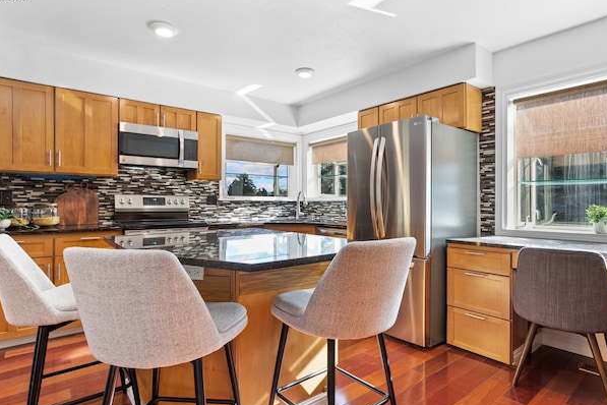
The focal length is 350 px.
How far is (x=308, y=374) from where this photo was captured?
183 cm

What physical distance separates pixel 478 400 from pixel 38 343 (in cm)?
223

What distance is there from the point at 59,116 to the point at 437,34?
3338mm

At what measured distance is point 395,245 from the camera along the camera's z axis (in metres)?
1.28

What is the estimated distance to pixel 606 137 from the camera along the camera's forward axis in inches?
100

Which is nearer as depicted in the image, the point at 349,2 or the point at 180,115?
the point at 349,2

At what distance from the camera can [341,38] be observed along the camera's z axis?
287 cm

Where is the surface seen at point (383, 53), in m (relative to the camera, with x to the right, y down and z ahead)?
(0.72, -1.34, 3.14)

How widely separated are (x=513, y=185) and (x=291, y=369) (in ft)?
8.14

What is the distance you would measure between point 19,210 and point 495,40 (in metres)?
4.35

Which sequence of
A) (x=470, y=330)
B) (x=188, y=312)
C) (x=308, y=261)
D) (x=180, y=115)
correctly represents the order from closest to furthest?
(x=188, y=312), (x=308, y=261), (x=470, y=330), (x=180, y=115)

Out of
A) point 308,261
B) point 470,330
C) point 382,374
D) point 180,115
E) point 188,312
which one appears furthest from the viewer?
point 180,115

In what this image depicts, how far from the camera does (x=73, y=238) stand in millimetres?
3002

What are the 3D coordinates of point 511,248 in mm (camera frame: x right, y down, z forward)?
(1423, 316, 2368)

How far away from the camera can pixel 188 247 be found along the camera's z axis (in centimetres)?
166

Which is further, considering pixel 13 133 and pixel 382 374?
pixel 13 133

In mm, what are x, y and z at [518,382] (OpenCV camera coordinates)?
(1332, 1114, 2149)

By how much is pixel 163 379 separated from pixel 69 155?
2.54 meters

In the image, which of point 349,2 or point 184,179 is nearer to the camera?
point 349,2

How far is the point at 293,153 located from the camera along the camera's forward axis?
524cm

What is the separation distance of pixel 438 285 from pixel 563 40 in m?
2.14

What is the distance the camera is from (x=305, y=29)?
2.72 meters

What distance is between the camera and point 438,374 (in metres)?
2.26
